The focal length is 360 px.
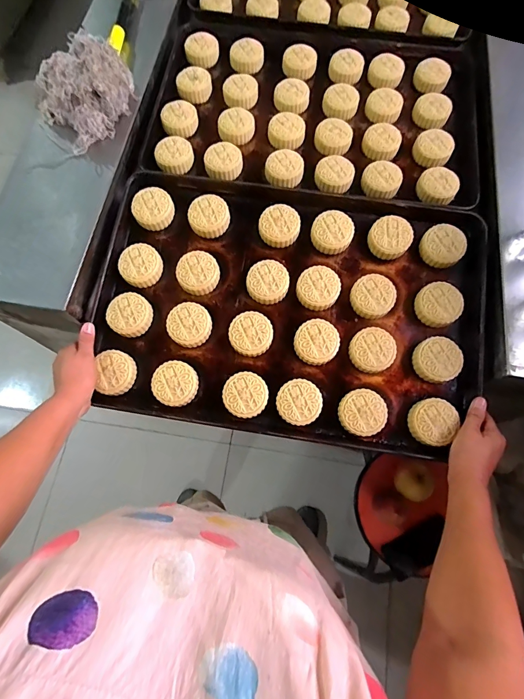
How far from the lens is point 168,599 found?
0.25 m

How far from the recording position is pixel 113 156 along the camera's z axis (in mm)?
650

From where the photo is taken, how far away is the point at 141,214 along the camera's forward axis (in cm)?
60.1

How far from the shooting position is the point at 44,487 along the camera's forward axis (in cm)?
128.4

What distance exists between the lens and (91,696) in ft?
0.60

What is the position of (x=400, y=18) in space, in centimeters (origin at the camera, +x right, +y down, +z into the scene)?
(28.9, -69.1, 76.1)

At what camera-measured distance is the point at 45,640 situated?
19.8cm

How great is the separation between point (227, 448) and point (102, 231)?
0.93m

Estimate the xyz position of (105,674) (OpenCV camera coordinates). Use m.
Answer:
(-0.083, 0.173, 0.194)

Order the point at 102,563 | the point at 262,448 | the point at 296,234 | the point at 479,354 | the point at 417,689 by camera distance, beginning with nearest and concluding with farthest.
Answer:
the point at 102,563, the point at 417,689, the point at 479,354, the point at 296,234, the point at 262,448

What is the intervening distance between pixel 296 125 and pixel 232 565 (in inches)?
27.73

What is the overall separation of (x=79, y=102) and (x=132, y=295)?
14.56 inches

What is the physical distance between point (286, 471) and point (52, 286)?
1.02 metres

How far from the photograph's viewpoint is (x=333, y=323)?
57.9 cm

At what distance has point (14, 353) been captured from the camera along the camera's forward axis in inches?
60.63

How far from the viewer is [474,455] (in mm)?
473

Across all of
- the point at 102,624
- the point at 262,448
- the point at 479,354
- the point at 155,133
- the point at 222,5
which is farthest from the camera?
the point at 262,448

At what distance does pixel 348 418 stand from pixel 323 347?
109mm

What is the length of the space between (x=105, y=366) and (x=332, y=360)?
34.6cm

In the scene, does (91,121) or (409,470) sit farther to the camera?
(409,470)

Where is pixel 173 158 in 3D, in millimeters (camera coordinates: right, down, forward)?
(-158, -339, 649)

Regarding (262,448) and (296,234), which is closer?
(296,234)
